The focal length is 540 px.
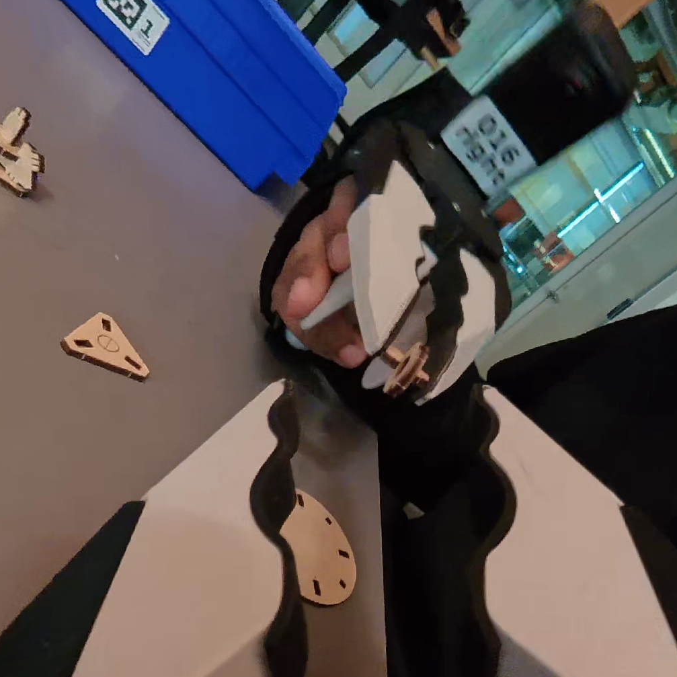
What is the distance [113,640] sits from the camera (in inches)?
2.62

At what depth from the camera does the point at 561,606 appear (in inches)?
2.59

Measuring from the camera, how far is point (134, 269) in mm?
262

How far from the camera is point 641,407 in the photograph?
282 millimetres

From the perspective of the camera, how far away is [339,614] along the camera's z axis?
0.190 m

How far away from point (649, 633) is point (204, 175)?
41.5 centimetres

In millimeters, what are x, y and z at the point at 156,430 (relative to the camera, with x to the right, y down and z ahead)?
(-62, 34, 194)

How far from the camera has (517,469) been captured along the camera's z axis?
9.5 cm

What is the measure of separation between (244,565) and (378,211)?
139 mm

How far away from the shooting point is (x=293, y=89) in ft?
1.469

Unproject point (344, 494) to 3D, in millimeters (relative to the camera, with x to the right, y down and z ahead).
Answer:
(3, 78, 256)

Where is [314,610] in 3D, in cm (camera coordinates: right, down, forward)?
(-0.9, 9.9, 18.3)

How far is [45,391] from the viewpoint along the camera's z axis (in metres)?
0.172

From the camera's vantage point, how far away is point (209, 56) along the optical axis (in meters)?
0.447
